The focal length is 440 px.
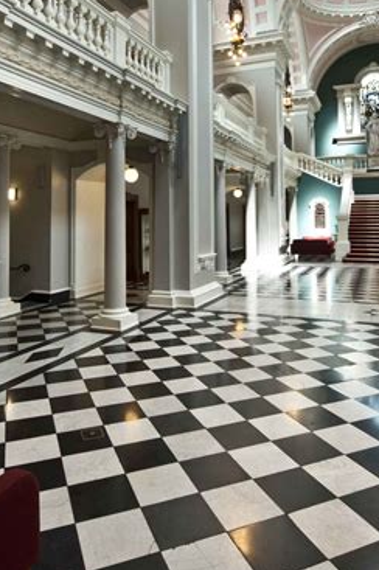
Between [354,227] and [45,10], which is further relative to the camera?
[354,227]

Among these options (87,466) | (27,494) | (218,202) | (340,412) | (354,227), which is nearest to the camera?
(27,494)

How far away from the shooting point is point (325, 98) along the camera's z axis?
25030mm

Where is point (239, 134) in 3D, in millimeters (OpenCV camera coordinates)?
(1556, -4691, 12696)

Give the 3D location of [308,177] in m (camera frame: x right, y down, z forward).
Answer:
(6.29, -5.79, 22.16)

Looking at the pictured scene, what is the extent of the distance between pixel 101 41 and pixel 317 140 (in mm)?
22293

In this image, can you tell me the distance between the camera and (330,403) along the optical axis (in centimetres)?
452

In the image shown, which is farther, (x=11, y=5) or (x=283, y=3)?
(x=283, y=3)

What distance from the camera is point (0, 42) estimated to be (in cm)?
460

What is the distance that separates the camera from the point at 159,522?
2.91m

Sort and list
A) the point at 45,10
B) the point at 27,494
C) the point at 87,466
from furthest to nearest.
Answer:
the point at 45,10
the point at 87,466
the point at 27,494

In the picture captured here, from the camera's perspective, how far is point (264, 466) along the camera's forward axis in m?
3.47

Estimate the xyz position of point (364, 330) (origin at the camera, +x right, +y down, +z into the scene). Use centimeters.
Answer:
(281, 64, 721)

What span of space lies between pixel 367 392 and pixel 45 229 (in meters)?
7.58

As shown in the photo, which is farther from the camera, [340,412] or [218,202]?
[218,202]

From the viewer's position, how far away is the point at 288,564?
2570mm

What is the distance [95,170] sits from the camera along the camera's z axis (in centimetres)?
988

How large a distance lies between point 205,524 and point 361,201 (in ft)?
63.6

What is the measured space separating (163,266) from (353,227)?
40.2 feet

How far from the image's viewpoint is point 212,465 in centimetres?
351

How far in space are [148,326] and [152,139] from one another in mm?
3656

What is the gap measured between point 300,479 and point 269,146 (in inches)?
577

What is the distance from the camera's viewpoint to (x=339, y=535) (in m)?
2.77
